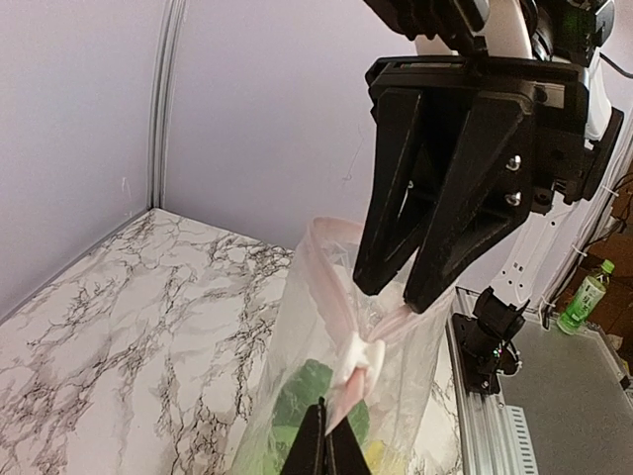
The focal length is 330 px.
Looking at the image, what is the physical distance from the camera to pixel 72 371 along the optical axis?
33.5cm

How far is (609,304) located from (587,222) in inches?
13.93

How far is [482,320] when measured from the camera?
49.7 cm

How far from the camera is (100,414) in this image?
0.999 ft

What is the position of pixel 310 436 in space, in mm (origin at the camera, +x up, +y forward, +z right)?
(-47, 73, -3)

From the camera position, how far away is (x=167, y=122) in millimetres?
680

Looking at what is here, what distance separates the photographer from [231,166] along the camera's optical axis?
0.70 metres

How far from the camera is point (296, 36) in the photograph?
557 mm

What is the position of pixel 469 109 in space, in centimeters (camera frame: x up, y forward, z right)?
(5.2, 11.4, 5.7)

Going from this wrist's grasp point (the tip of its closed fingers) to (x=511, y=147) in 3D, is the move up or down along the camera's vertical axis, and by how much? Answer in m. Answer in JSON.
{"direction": "up", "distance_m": 0.085}

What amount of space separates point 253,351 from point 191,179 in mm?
460

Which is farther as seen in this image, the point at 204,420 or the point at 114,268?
the point at 114,268

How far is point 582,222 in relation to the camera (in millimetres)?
609

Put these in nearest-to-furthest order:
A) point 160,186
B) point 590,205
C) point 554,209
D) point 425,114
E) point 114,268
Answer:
point 425,114 → point 554,209 → point 114,268 → point 590,205 → point 160,186

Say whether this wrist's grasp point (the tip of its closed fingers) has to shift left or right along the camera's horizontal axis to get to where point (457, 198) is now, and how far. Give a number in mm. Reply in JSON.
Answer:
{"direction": "right", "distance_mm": 42}

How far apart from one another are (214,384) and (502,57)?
1.460ft

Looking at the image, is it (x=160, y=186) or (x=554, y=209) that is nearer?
(x=554, y=209)

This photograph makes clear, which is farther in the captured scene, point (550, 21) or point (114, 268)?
point (114, 268)

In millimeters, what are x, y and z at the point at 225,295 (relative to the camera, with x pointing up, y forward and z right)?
(-88, 552, -167)

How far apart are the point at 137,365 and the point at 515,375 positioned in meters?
0.63

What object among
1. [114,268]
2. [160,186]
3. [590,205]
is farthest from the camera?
[160,186]

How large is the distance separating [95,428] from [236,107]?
618 millimetres

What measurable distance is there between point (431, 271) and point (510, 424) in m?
0.50

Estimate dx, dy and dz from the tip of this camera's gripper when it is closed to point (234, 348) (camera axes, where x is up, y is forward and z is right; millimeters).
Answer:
(-99, 367, -129)

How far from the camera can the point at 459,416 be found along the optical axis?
437 millimetres

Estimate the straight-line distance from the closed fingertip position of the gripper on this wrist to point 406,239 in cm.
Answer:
7.7

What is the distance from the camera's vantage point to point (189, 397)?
370mm
